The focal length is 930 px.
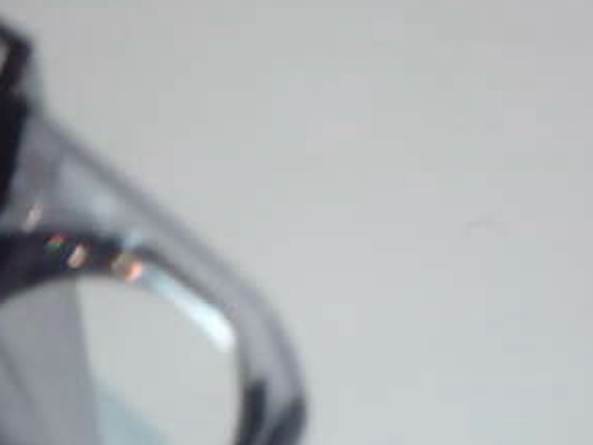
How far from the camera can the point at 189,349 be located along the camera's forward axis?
19.8 cm

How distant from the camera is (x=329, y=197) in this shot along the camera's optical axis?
0.770 feet

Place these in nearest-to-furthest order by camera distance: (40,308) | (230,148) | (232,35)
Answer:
(40,308)
(230,148)
(232,35)

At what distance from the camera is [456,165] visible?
0.245m

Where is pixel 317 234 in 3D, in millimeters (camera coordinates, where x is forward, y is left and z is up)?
(224, -5, -3)

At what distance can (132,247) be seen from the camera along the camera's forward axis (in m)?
0.221

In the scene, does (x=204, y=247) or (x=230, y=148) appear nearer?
(x=204, y=247)

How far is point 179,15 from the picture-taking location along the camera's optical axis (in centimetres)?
30.3

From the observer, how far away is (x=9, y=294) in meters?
0.208

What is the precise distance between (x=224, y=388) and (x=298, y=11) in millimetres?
154

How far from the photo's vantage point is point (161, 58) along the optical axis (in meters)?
0.284

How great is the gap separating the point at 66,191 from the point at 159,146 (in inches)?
1.13

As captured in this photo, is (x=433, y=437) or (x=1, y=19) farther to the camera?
(x=1, y=19)

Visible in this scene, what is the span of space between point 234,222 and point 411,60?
0.088 meters

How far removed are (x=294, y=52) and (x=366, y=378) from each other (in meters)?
0.127

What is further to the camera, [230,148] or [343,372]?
[230,148]

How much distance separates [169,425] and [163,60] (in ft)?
0.441

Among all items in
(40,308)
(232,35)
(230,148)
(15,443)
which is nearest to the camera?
(15,443)

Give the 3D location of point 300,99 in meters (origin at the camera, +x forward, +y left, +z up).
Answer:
(0.267, -0.001, 0.035)

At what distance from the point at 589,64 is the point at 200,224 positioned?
13.2cm

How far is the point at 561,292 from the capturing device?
8.25 inches

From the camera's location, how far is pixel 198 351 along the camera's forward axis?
19.7cm

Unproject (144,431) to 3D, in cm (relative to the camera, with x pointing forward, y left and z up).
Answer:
(18.1, 3.0, -4.1)
